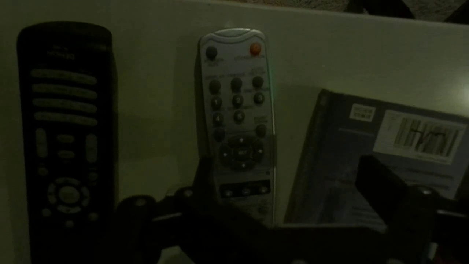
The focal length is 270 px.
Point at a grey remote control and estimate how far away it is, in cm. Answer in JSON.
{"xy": [240, 127], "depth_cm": 16.6}
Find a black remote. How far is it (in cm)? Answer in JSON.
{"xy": [70, 139], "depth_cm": 15.9}
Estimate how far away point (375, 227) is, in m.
0.187
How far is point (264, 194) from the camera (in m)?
0.178
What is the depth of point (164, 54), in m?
0.166
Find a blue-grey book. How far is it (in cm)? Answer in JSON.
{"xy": [351, 142], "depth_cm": 16.9}
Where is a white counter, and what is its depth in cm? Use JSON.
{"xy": [157, 110], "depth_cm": 17.4}
